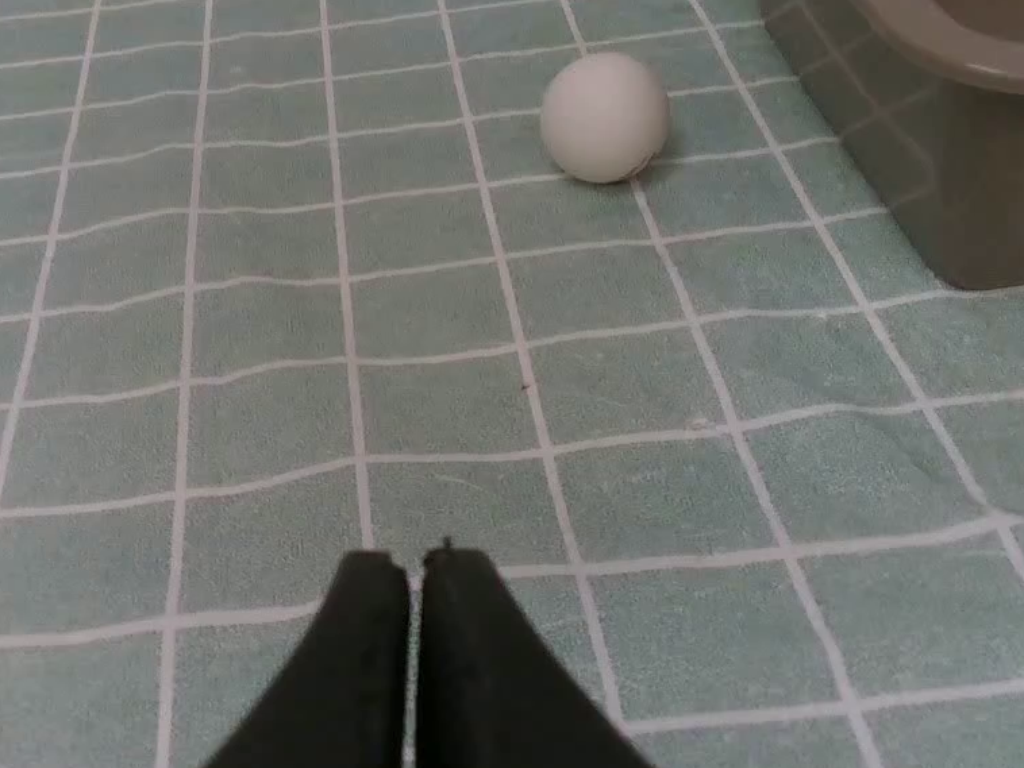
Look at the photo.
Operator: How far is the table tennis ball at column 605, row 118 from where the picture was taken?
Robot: Its depth is about 367 mm.
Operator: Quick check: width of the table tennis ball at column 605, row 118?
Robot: Just about 40 mm.
